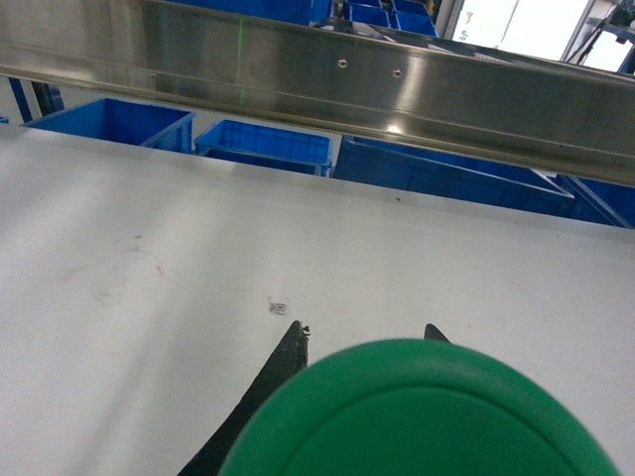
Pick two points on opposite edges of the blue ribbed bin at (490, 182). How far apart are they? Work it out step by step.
True size ≈ 47.3 cm
Edges: (338, 156), (573, 197)
Apparent size = √((573 - 338)² + (197 - 156)²) = 239 px
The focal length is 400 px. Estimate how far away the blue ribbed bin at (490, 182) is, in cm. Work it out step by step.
Distance = focal length · true size / apparent size = 400 · 47.3 / 239 = 79.2 cm
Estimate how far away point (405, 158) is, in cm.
75.0
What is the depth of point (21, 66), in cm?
40.0
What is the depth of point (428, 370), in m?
0.072
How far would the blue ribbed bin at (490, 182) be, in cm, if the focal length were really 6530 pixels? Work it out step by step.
Distance = focal length · true size / apparent size = 6530 · 47.3 / 239 = 1292.3 cm
